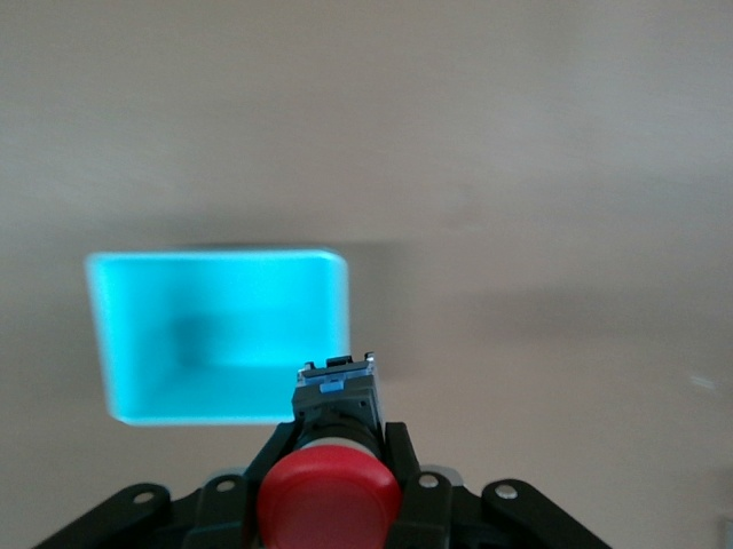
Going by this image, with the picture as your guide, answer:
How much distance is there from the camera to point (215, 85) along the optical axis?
30.1 centimetres

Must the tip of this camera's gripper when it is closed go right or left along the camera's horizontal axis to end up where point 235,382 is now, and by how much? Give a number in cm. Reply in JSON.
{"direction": "left", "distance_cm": 8.8}

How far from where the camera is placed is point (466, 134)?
12.20 inches

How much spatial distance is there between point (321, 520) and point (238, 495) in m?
0.02

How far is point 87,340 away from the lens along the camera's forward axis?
0.34 m

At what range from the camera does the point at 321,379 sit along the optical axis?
16.4 cm

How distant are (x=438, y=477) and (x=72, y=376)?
1.123 ft

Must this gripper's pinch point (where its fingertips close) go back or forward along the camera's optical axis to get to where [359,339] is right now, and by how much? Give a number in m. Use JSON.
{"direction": "forward", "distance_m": 0.178}

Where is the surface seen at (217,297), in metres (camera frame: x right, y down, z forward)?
(-0.115, 0.014, 0.332)

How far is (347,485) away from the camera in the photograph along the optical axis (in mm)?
113

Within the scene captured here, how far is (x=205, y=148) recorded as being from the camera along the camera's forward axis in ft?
1.02

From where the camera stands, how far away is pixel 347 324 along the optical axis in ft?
1.11

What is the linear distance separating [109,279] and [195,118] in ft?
0.41

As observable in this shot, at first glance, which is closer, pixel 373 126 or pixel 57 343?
pixel 373 126

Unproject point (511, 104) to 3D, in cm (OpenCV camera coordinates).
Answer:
(9.8, -12.1, 30.6)

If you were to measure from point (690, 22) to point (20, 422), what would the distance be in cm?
57.8

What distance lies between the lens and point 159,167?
313 millimetres

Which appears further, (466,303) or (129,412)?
(466,303)

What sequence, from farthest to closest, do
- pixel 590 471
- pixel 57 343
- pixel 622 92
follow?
pixel 590 471 → pixel 57 343 → pixel 622 92

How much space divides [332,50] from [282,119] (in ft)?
0.19

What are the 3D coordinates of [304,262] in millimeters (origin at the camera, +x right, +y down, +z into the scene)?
(-49, -13, 327)

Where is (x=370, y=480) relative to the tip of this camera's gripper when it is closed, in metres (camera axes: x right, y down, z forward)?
(0.010, -0.010, -0.050)

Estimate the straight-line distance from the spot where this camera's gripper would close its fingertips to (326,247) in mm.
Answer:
184

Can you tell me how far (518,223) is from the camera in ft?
1.06

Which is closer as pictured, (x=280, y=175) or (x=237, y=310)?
(x=280, y=175)

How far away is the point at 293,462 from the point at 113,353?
20.6cm

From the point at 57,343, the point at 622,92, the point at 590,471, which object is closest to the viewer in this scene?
the point at 622,92
